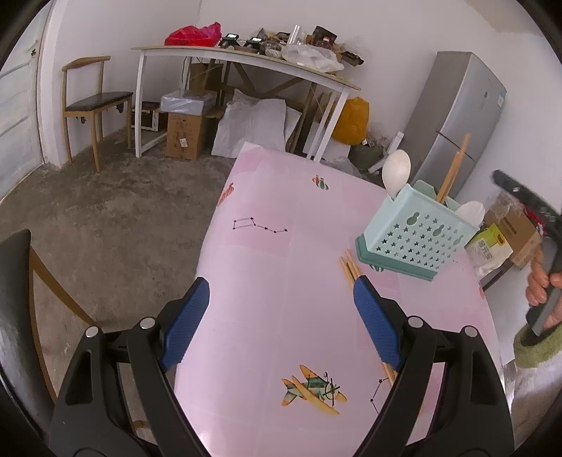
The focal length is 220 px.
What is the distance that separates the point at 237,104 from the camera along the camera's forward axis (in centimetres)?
117.5

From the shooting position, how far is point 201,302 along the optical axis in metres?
0.10

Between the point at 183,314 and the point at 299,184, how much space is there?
0.39m

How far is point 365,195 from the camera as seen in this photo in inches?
19.63

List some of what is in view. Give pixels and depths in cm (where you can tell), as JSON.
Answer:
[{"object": "basket", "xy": [418, 236], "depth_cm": 27.7}, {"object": "dark chair", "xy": [21, 281]}, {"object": "pink table", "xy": [281, 211], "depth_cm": 35.2}]

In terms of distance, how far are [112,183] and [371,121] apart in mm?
2227

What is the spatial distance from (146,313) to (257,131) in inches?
50.13

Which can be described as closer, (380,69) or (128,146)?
(128,146)

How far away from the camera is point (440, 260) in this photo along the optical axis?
0.30 meters

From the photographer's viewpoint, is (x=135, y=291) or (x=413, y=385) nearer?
(x=413, y=385)

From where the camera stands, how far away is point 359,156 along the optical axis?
5.911ft

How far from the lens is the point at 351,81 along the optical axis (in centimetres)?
167.0

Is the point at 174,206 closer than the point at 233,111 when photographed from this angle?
Yes

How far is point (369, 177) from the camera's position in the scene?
1.92 metres

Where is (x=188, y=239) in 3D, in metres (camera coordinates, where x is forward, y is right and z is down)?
(0.828, -0.385, 0.065)

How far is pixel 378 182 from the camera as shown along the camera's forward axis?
1937 millimetres

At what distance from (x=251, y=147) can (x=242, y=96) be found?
1.10 m

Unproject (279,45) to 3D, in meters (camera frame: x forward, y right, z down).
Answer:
(0.901, -0.016, -0.993)
